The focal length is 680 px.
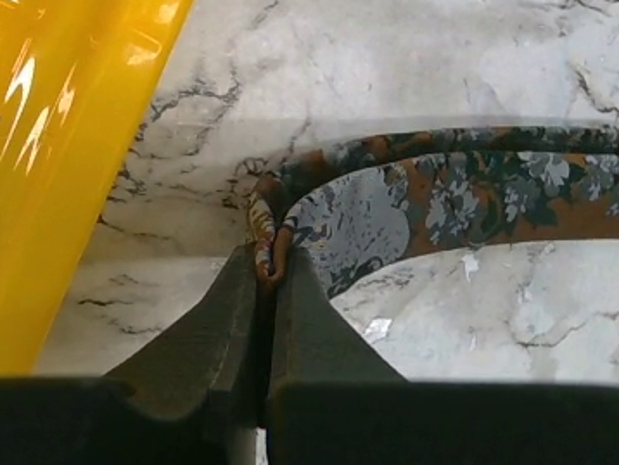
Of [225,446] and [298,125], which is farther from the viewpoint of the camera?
[298,125]

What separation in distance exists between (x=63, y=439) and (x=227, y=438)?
1.64 inches

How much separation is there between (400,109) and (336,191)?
0.04m

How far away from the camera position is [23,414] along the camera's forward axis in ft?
0.11

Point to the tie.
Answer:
(557,184)

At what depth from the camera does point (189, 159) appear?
7.25 inches

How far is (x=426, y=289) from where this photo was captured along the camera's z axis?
225 mm

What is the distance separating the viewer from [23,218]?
0.11 meters

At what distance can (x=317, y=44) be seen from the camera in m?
0.20

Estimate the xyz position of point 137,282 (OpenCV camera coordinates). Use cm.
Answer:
(-4.6, 1.3, 18.4)

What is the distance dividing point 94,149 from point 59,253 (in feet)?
0.06

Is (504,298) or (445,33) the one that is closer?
(445,33)

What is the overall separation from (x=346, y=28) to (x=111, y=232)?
0.09 meters

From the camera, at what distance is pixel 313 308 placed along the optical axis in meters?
0.11

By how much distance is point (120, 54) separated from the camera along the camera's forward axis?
114 mm

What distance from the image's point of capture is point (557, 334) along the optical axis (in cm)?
25.3

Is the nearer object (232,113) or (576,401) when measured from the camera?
(576,401)

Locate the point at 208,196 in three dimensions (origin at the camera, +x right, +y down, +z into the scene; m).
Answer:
(-0.028, -0.010, 0.188)
